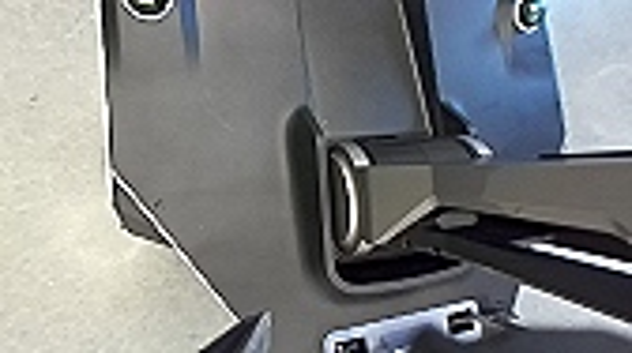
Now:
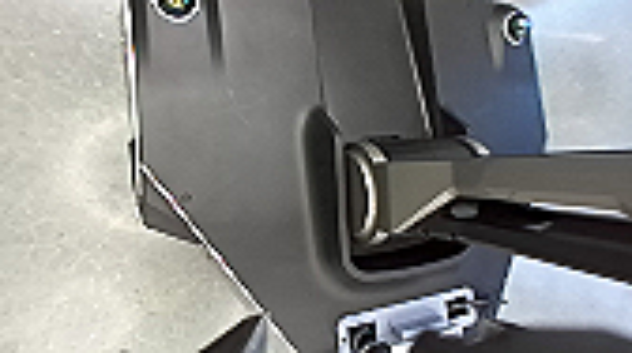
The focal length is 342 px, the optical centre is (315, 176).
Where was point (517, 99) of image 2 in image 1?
[529, 93]
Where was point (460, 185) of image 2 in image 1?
[441, 194]
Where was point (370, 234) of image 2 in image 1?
[354, 244]
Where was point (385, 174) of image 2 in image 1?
[366, 179]
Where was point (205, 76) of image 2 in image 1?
[180, 76]
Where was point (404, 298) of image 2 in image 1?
[397, 313]
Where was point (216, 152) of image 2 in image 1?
[191, 155]
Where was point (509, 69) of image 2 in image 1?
[521, 60]
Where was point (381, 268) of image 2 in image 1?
[371, 279]
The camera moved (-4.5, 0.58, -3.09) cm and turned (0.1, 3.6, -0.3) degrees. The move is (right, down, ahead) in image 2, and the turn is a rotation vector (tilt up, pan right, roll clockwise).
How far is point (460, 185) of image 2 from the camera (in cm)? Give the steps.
Match in image 1: (441, 194)
Lens distortion: small
Corrected for the turn = (441, 194) rotated by (-0.1, -3.6, 0.3) degrees = (417, 195)
Disparity in x = 417 − 460 = -43 px
Pixels from centre = 417 − 315 = 102 px
Depth = (focal length × move right − pixels from centre × move ahead) ÷ disparity = (342 × (-4.5) − 102 × (-3.09)) ÷ (-43) = (-1539 − (-315.18)) ÷ (-43) = -1223.82 ÷ (-43) = 28.5 cm
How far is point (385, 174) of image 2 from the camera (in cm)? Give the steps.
Match in image 1: (366, 179)
Lens distortion: small
Corrected for the turn = (366, 179) rotated by (-0.1, -3.6, 0.3) degrees = (344, 180)
Disparity in x = 344 − 385 = -41 px
Pixels from centre = 344 − 315 = 29 px
Depth = (focal length × move right − pixels from centre × move ahead) ÷ disparity = (342 × (-4.5) − 29 × (-3.09)) ÷ (-41) = (-1539 − (-89.61)) ÷ (-41) = -1449.39 ÷ (-41) = 35.4 cm
